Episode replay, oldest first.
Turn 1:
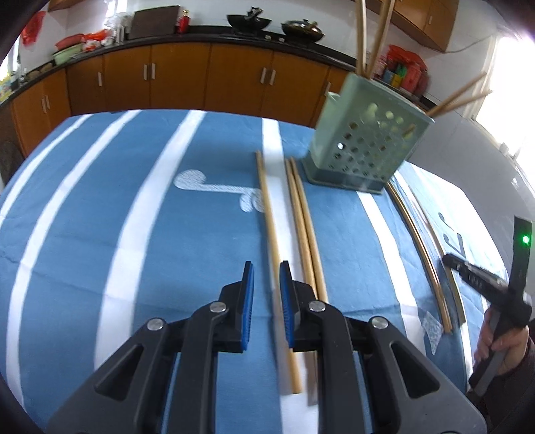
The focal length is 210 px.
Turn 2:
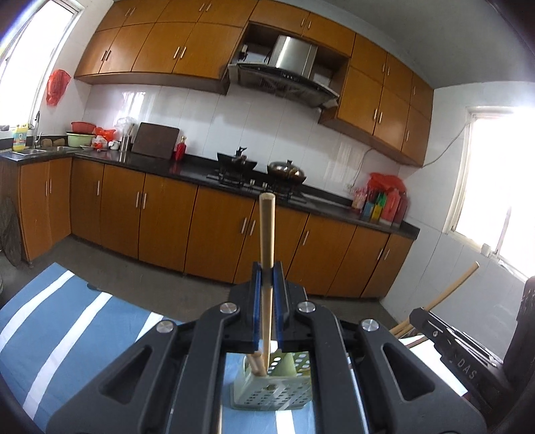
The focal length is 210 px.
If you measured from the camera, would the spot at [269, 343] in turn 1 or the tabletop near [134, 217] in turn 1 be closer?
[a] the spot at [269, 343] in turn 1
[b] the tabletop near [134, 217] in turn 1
a
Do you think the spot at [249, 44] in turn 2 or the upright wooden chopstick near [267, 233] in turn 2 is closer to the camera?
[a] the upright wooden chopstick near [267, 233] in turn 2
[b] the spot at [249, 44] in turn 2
a
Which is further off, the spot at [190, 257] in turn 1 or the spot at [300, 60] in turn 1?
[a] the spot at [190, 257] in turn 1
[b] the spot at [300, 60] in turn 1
b
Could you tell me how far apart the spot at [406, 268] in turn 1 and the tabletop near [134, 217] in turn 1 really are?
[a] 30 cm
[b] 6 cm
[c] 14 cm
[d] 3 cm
a
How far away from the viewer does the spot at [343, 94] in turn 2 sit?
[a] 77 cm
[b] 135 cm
b
